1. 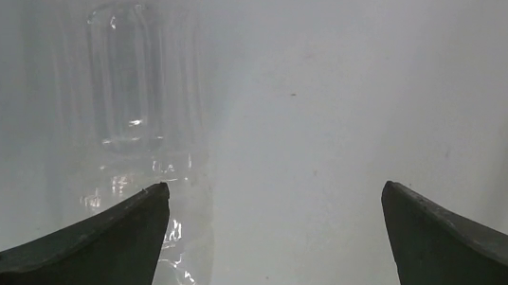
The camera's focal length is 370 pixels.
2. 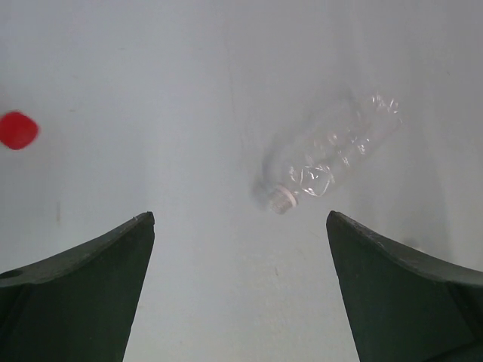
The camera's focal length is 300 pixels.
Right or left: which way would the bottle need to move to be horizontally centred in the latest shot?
left

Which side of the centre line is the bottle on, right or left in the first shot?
left

